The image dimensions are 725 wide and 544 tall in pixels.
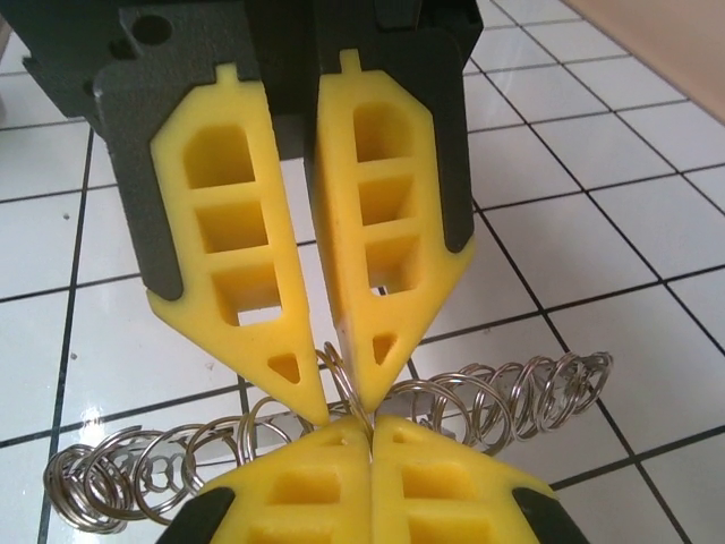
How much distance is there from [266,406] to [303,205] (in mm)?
166

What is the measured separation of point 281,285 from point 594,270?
0.31 metres

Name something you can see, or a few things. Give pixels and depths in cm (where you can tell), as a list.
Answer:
- large thin silver-grey metal keyring (499, 391)
- white tiled table (634, 227): 35.6 cm

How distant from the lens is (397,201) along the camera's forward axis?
0.287 feet

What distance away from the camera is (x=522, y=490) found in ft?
0.20

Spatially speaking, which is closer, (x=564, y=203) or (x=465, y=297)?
(x=465, y=297)

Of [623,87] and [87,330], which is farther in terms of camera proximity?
[623,87]

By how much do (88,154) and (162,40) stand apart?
370mm

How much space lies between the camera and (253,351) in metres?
0.08

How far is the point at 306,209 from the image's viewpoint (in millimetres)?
352

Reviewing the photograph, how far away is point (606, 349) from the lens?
11.25 inches

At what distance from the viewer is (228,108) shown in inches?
2.94

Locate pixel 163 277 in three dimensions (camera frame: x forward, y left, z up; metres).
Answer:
(0.075, 0.033, 0.000)

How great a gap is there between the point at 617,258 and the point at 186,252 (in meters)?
0.34

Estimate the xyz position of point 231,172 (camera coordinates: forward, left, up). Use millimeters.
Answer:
(84, 25, 20)

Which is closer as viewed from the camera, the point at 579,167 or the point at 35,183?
the point at 35,183

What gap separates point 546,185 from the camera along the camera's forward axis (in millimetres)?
382

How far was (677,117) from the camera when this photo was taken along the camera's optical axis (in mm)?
456
